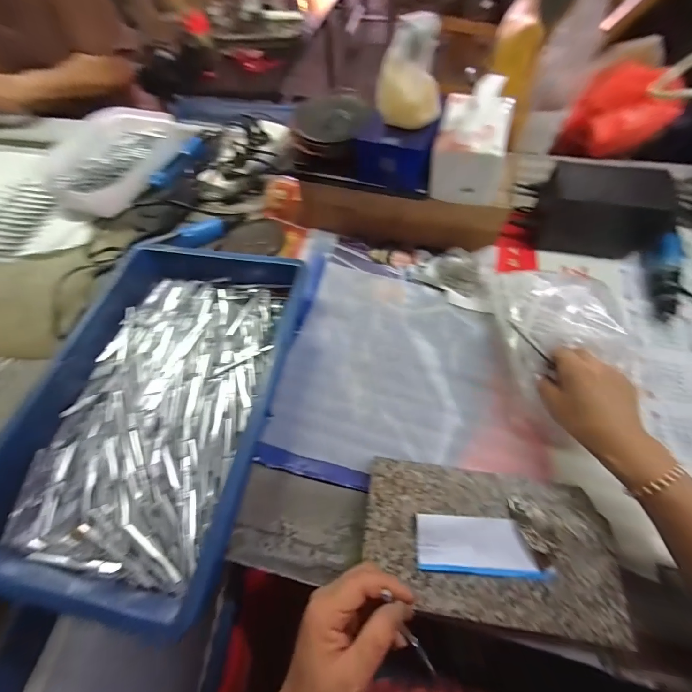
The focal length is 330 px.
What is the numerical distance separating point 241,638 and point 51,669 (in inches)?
9.80

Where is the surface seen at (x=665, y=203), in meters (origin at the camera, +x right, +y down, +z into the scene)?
(0.492, -0.219, 0.505)

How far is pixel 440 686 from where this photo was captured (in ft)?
1.24

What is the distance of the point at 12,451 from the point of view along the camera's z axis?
37.4cm

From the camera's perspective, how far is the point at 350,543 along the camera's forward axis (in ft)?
1.19

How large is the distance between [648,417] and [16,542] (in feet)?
2.52

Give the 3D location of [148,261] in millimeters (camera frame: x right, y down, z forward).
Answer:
(-316, -136, 523)

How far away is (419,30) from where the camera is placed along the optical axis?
14.16 inches

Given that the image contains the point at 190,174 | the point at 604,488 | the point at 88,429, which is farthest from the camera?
the point at 190,174

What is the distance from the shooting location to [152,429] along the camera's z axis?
407 millimetres

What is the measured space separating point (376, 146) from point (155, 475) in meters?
0.50

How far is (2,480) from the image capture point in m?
0.36

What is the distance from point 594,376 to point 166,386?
19.68 inches

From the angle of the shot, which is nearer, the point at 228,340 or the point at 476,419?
the point at 476,419

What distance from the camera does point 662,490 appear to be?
0.28m

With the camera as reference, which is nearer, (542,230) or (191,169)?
(542,230)

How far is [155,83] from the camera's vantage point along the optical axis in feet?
4.39

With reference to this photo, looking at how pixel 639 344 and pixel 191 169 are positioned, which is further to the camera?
pixel 191 169

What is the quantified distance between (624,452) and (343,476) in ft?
0.94

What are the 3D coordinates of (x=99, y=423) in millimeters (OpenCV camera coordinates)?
(-316, 99, 418)

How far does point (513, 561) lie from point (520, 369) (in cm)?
21.2

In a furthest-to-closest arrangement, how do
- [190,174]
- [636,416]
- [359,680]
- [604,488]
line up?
[190,174] > [604,488] > [636,416] > [359,680]

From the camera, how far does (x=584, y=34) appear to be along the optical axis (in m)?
0.79
